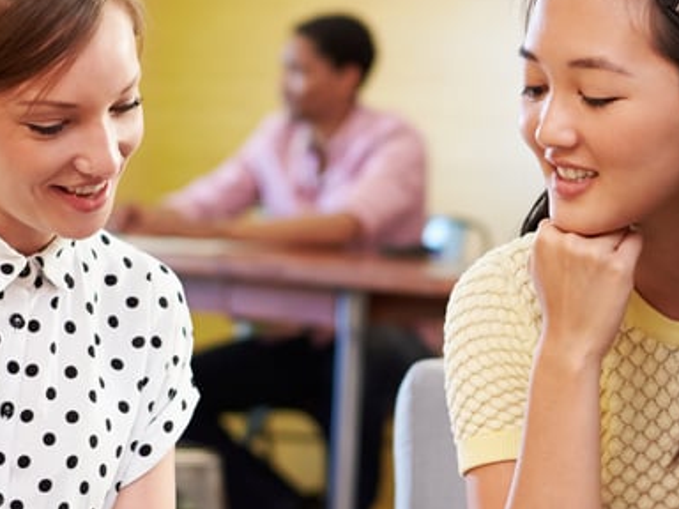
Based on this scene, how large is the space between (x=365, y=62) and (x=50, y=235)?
3719 mm

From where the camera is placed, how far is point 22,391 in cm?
159

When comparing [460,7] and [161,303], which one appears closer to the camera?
[161,303]

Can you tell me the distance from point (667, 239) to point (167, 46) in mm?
4989

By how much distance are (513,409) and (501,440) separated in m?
0.03

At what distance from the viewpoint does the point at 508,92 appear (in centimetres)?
570

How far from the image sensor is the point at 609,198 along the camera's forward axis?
5.26 ft

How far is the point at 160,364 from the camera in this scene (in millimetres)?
1698

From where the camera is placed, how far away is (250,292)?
4.33 meters

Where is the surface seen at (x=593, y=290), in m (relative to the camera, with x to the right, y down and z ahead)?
(0.20, 0.03, 1.60)

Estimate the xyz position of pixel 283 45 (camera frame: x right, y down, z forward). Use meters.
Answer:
(-0.17, -0.64, 6.23)

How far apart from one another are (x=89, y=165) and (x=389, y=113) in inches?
154

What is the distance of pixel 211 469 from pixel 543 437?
2489 millimetres

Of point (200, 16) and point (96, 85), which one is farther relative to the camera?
point (200, 16)

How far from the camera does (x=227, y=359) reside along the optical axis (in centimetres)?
498

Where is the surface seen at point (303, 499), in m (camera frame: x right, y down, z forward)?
(-0.09, 0.61, 4.94)

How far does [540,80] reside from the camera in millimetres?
1622

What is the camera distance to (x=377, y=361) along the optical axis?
4.83 metres

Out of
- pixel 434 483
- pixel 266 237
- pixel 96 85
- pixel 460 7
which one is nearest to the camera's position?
pixel 96 85

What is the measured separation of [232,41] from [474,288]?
471 centimetres

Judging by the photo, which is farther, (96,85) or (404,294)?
(404,294)

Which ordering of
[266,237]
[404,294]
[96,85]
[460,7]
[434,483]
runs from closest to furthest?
[96,85] → [434,483] → [404,294] → [266,237] → [460,7]

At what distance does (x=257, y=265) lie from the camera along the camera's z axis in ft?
13.9
